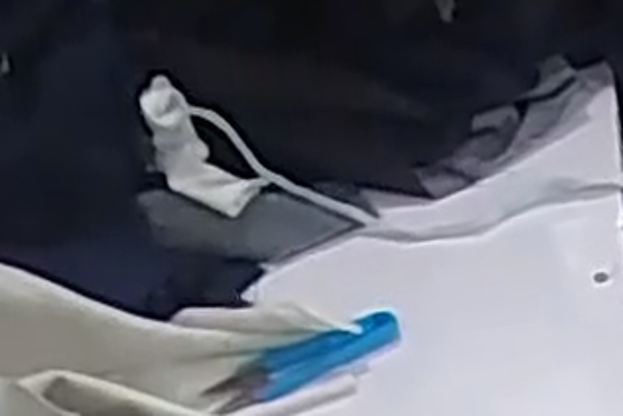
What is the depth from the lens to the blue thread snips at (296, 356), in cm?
80.9
